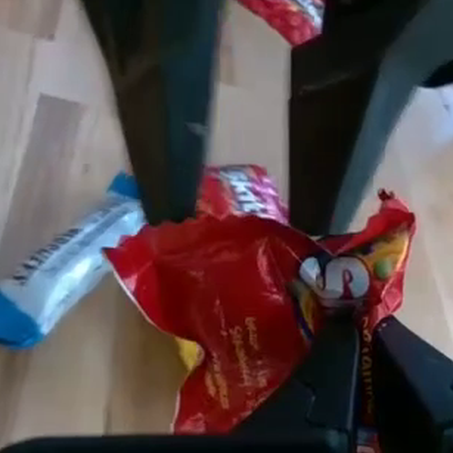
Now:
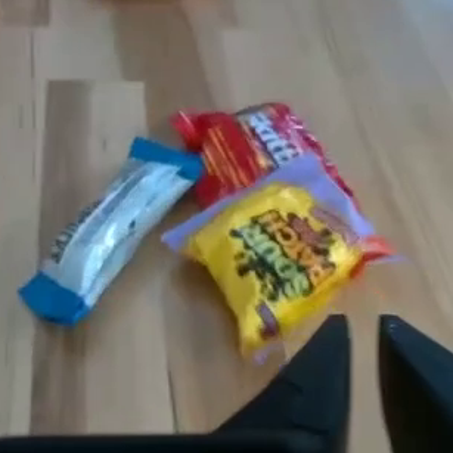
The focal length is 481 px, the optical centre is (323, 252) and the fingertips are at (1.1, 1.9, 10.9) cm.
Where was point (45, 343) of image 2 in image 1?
out of view
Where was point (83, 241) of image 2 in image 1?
[53, 269]
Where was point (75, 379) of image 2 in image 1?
[9, 404]
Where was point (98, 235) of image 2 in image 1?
[69, 265]
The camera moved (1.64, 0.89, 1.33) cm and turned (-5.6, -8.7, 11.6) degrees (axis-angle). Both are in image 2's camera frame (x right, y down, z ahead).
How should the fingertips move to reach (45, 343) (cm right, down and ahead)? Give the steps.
In image 1: out of view, so can't triangulate
Estimated depth ≈ 16.8 cm
Right of the camera = (x - centre x) * depth / focal length = (45 - 323) * 16.8 / 481 = -9.7 cm
Down from the camera = (y - centre y) * depth / focal length = (343 - 252) * 16.8 / 481 = 3.2 cm
Offset = (right, down, depth) - fingertips = (-9.7, 3.2, 16.8) - (1.1, 1.9, 10.9) = (-10.8, 1.3, 5.9) cm
Between the fingers? no
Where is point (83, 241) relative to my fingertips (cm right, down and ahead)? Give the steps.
In image 1: (53, 269)
Lens distortion: small
Corrected for the turn = (53, 269) rotated by (5.6, 8.7, -11.6) degrees = (146, 266)
Parallax in x = 146 - 83 = 63 px
Pixels from centre = 146 - 323 = -177 px
Depth = (focal length * move right - pixels from centre * move ahead) / parallax = (481 * 1.64 - (-177) * 1.33) / 63 = (788.84 - (-235.41)) / 63 = 1024.25 / 63 = 16.3 cm
Right of the camera = (x - centre x) * depth / focal length = (83 - 323) * 16.3 / 481 = -8.1 cm
Down from the camera = (y - centre y) * depth / focal length = (241 - 252) * 16.3 / 481 = -0.4 cm
Offset = (right, down, depth) - fingertips = (-8.1, -0.4, 16.3) - (1.1, 1.9, 10.9) = (-9.2, -2.3, 5.4) cm
Between the fingers? no
